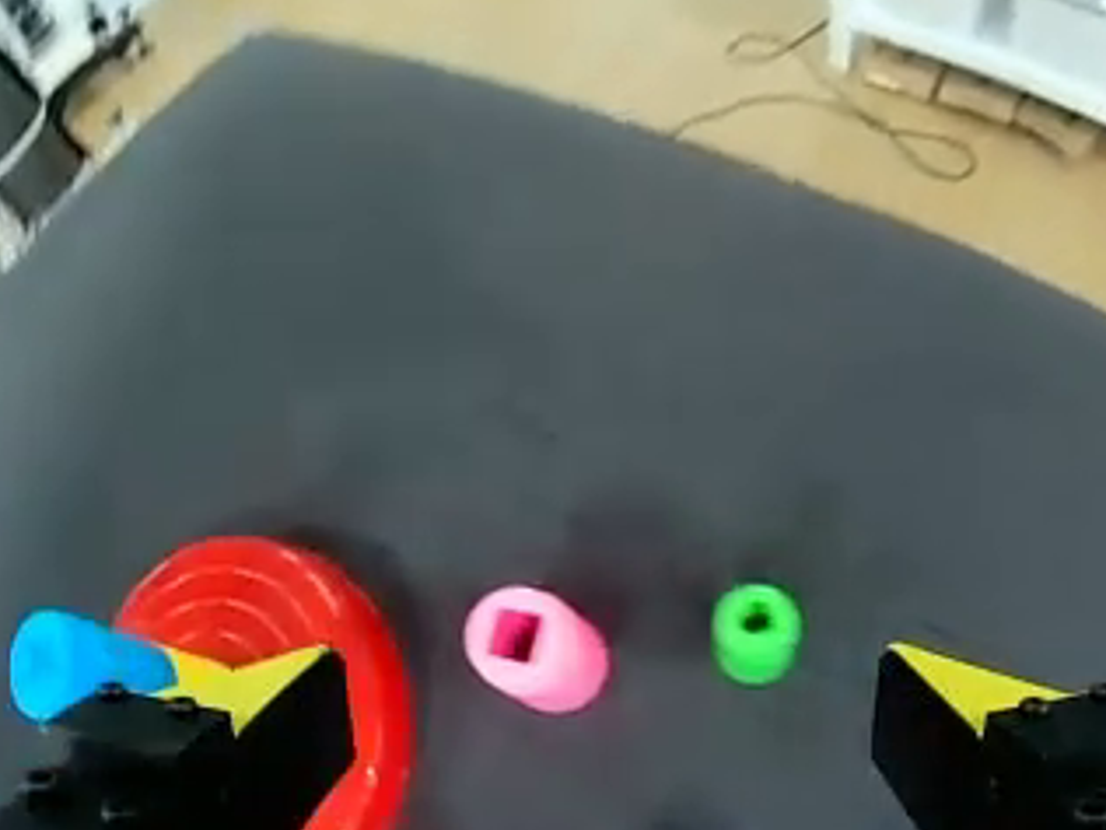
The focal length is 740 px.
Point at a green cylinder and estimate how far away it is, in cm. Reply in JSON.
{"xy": [757, 618], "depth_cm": 23.0}
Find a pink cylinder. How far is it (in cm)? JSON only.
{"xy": [530, 642], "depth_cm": 24.2}
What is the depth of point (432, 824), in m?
0.250
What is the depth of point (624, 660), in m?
0.275
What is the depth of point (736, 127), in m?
1.469
